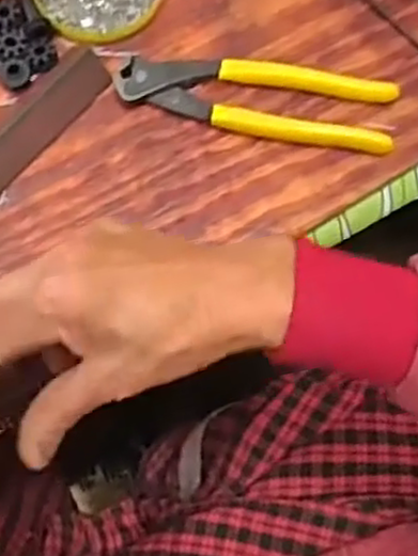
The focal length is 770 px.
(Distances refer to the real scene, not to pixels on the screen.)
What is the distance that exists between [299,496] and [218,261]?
0.268 m

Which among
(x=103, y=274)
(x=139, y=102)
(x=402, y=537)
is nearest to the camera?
(x=103, y=274)

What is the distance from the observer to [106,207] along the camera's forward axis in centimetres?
44.4

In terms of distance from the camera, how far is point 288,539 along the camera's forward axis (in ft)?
1.731

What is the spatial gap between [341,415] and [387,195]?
16.1 cm

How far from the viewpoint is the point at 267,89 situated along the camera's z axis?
474mm

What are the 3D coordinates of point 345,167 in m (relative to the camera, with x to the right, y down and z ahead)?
(0.081, -0.067, 0.468)

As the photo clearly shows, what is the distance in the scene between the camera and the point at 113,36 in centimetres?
47.5

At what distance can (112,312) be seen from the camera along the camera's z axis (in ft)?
1.068

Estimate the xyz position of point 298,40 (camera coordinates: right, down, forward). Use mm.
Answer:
(56, -150, 486)

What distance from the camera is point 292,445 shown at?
1.812 ft

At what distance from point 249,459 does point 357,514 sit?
8.3 centimetres

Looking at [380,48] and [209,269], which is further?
[380,48]

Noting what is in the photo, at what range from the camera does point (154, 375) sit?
1.123 ft

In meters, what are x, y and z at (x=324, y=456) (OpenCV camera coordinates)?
(0.080, 0.125, 0.547)

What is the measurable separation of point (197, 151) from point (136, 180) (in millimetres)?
41

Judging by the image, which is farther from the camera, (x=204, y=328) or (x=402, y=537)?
(x=402, y=537)

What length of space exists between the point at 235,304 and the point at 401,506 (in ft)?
0.908

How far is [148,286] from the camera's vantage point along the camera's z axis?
1.071ft

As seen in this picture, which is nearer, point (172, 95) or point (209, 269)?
point (209, 269)

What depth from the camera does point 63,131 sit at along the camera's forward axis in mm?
462

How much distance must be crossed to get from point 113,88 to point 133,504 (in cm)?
36.4

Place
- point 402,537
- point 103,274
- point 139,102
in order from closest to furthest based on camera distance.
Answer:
1. point 103,274
2. point 139,102
3. point 402,537
